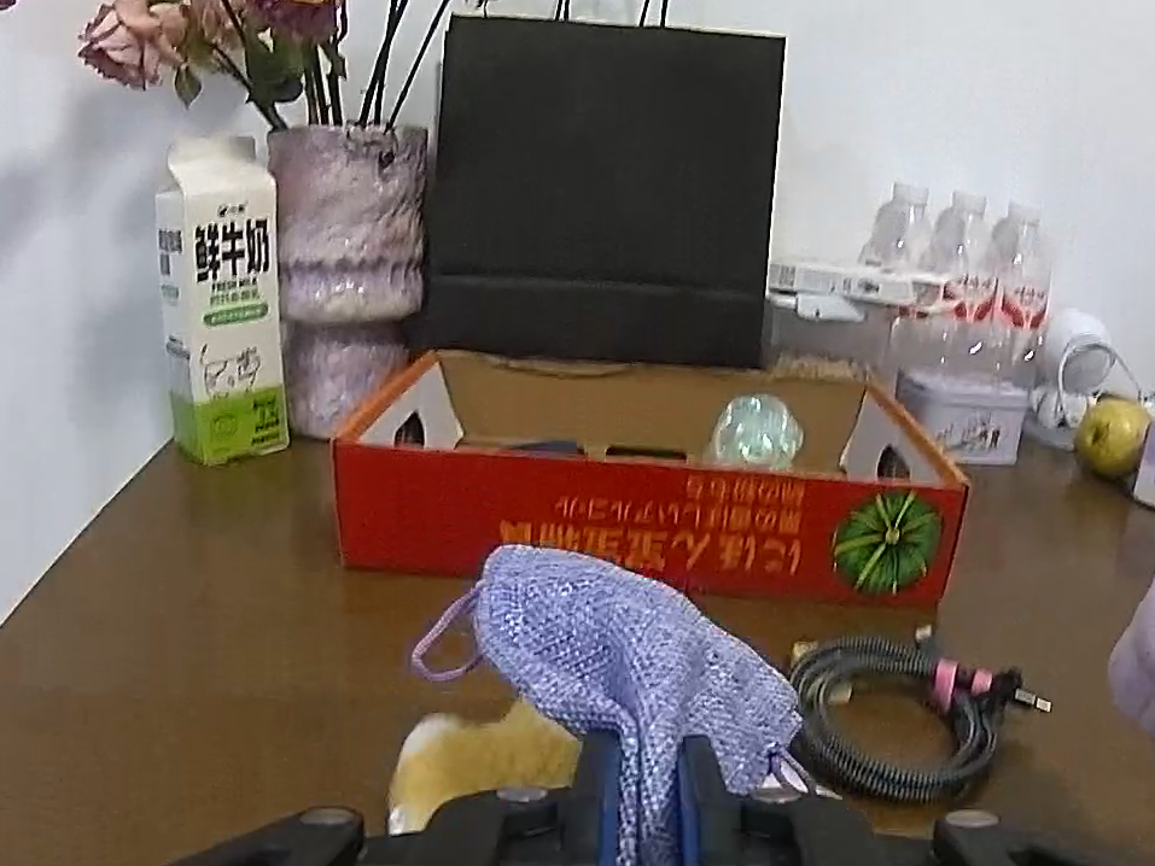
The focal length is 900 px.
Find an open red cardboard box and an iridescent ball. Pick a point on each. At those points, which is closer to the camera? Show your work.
Open red cardboard box: pixel (655, 520), depth ≈ 45.3 cm
Iridescent ball: pixel (758, 429), depth ≈ 58.7 cm
Depths: 45.3 < 58.7
Closer to the camera: open red cardboard box
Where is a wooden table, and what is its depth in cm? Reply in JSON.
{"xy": [88, 598], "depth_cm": 41.2}
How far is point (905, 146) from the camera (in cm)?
75.9
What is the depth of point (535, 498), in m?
0.448
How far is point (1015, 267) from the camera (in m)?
0.786
